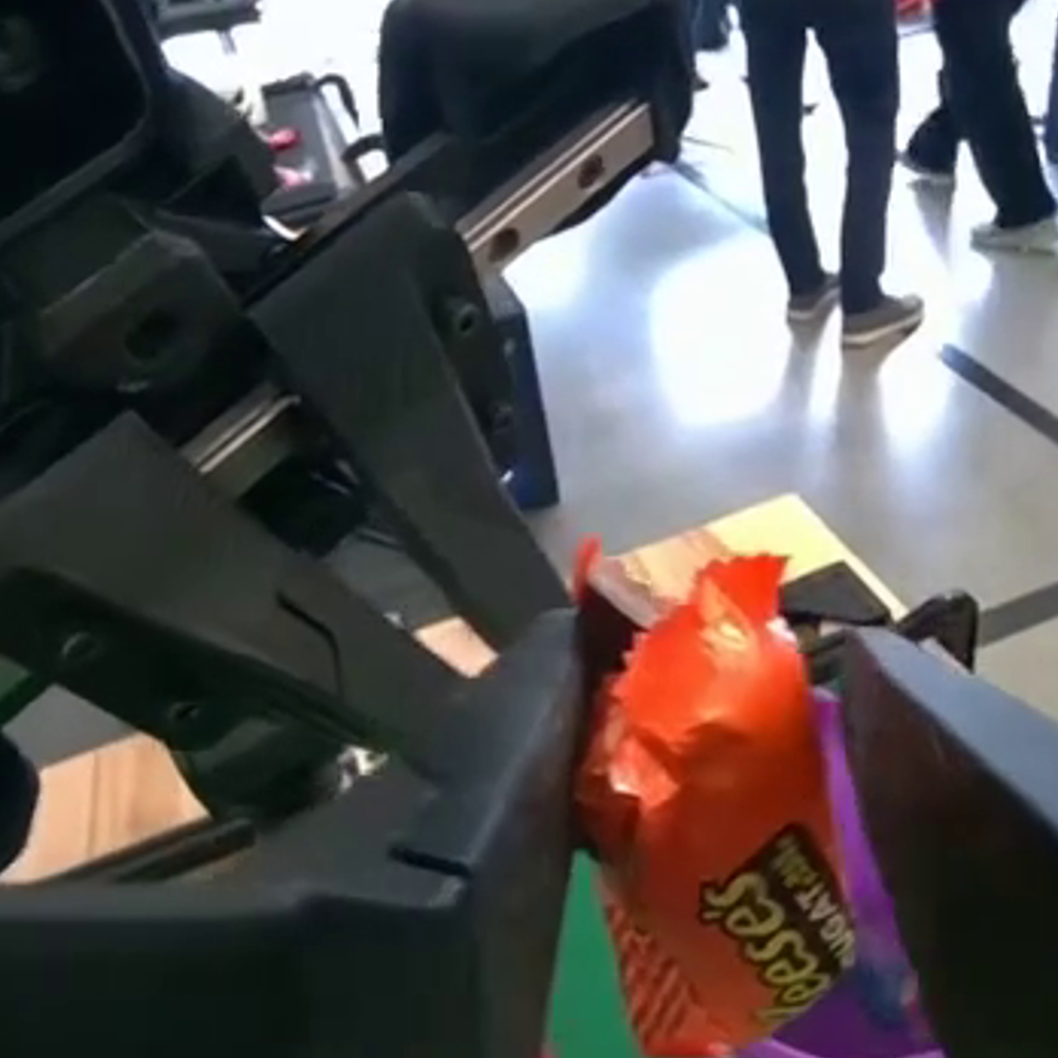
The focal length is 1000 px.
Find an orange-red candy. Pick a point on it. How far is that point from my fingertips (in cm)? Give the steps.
Where the fingertips would meet: at (741, 682), depth ≈ 10.9 cm
Orange-red candy: at (712, 810), depth ≈ 9.3 cm
Forward = object depth − fingertip depth = 9.3 − 10.9 = -1.6 cm
Right of the fingertips ≈ -0.4 cm
Down from the fingertips ≈ 0.9 cm
Total distance = √(forward² + right² + down²) = √((-1.6)² + (-0.4)² + 0.9²) = 1.9 cm
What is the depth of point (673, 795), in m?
0.092
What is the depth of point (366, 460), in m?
0.119
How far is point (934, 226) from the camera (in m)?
3.089
